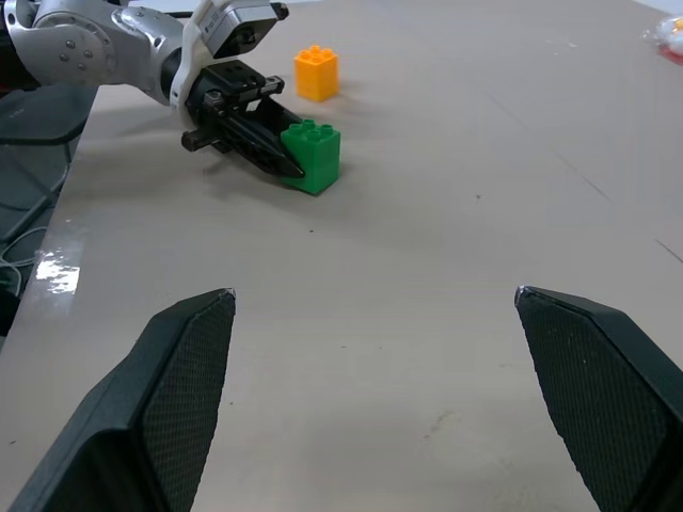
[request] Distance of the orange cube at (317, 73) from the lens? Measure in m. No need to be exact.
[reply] Somewhere near 0.39 m.
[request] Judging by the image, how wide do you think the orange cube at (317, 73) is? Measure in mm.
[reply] About 43 mm, judging by the image.
